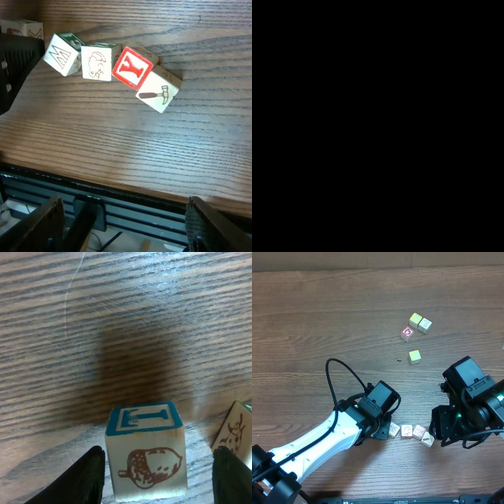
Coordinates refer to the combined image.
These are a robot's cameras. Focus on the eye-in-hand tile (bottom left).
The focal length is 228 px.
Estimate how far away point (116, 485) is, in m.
0.086
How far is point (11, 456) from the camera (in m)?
0.114
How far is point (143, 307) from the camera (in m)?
0.101
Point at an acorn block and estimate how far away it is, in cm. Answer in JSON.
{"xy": [145, 451], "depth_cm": 8.5}
